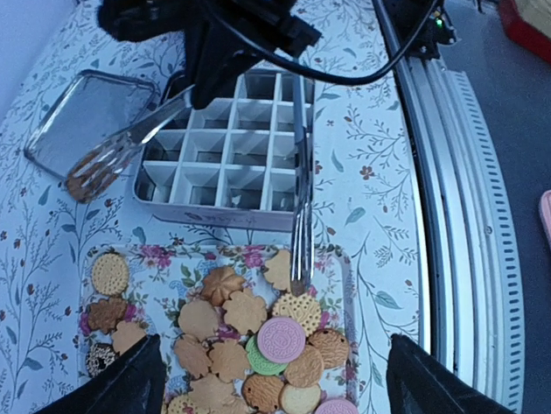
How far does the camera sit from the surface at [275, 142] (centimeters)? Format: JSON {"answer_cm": 30}
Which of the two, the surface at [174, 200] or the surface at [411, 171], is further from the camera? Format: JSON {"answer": "surface at [411, 171]"}
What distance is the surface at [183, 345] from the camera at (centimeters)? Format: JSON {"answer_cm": 25}
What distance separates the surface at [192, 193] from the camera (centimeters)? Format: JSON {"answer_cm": 33}
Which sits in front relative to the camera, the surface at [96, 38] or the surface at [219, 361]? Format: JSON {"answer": "surface at [219, 361]"}
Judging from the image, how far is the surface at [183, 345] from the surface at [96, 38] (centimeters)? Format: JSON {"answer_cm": 58}
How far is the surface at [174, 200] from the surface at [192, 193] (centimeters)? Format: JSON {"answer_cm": 5}
